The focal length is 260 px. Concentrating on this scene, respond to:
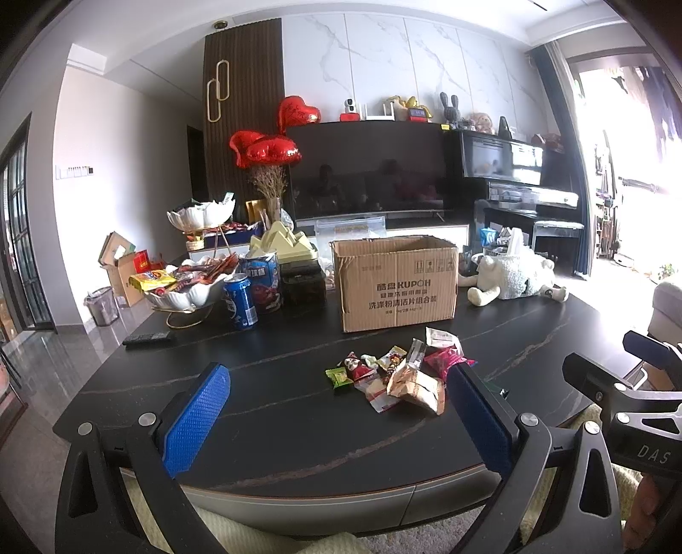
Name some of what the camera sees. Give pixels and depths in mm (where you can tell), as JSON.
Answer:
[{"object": "remote", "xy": [148, 338], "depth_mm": 494}, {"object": "TV", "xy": [367, 170], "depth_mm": 1753}, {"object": "open-topped cardboard box", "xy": [397, 281], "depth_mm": 457}, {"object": "plush sheep", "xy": [512, 277], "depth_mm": 530}, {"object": "blue can", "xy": [240, 300], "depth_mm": 516}, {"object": "piano", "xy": [524, 179]}]

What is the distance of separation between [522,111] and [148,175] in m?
4.125

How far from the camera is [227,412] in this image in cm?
32.4

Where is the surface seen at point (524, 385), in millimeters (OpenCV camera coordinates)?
(286, 146, 307)

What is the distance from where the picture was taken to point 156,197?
2.516 m

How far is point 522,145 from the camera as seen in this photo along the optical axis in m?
1.547

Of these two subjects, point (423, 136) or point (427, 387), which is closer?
point (427, 387)

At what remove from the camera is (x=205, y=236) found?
157.4 centimetres

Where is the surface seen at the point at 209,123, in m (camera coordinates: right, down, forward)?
(-0.992, -1.290, 1.558)

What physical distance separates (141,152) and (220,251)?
2.072m

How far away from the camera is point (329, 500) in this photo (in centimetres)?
20.8

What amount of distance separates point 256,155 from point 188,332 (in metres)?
1.276

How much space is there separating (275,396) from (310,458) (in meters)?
0.123

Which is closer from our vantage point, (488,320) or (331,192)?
(488,320)

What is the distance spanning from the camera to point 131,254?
6.086 feet

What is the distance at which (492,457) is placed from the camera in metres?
0.062

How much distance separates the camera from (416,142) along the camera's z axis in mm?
1675

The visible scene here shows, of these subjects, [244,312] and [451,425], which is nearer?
[451,425]
